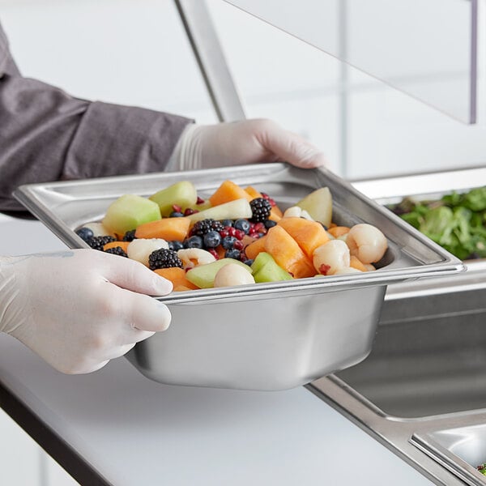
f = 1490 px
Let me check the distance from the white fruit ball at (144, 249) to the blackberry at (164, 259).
5 cm
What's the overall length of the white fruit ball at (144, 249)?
3 cm
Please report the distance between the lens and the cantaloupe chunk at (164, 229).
130 cm
